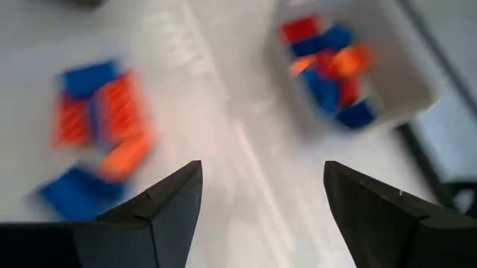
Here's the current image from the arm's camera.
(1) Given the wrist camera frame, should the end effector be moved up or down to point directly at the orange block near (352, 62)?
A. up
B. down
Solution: A
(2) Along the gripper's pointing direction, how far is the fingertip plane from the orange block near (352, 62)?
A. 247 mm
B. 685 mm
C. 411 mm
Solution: A
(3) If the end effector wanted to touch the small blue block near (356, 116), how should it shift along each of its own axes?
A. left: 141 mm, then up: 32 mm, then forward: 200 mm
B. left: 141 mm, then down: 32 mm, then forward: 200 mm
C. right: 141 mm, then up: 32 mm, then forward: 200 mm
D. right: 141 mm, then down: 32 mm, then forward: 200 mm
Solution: D
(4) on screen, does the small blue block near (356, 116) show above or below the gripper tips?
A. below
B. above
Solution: B
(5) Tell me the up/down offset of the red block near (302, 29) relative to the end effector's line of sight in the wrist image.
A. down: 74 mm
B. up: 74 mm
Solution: B
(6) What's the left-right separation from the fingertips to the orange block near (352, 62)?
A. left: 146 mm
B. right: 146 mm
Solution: B
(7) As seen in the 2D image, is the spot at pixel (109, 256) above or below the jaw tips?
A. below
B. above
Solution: A
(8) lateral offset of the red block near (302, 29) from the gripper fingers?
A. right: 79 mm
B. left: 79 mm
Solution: A
